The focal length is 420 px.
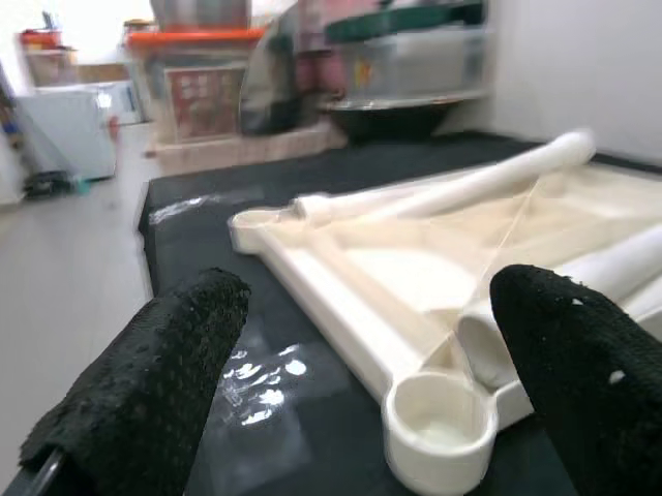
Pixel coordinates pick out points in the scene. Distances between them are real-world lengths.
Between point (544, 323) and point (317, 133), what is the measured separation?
124.9 centimetres

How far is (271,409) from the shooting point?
0.956ft

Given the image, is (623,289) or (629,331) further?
(623,289)

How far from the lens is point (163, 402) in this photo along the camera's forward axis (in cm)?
6.2

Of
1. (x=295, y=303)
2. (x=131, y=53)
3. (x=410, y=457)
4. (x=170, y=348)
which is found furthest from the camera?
(x=131, y=53)

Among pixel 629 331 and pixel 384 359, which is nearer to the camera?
pixel 629 331

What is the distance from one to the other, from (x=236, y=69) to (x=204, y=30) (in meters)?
0.127

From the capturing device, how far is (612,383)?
0.062 m

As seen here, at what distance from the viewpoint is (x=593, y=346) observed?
6.7 centimetres

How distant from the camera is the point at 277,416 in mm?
286

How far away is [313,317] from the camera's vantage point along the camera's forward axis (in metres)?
0.377

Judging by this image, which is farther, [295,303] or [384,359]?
[295,303]

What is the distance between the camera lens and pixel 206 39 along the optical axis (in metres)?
1.103

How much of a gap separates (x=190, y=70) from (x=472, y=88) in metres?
0.733

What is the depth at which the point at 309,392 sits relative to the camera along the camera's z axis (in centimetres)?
30.3

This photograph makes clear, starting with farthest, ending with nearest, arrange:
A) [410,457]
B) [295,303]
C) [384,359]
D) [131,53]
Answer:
[131,53], [295,303], [384,359], [410,457]

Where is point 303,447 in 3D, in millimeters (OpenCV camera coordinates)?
(-19, 125, 263)

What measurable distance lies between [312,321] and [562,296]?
310 mm

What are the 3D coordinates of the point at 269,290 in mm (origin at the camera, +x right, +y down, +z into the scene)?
(-66, 43, 427)

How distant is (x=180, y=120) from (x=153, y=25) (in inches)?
11.21

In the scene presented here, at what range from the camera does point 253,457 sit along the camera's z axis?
260mm

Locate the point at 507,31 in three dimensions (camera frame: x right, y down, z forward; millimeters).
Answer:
(396, -497, 951)

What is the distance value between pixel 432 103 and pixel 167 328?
0.975 meters
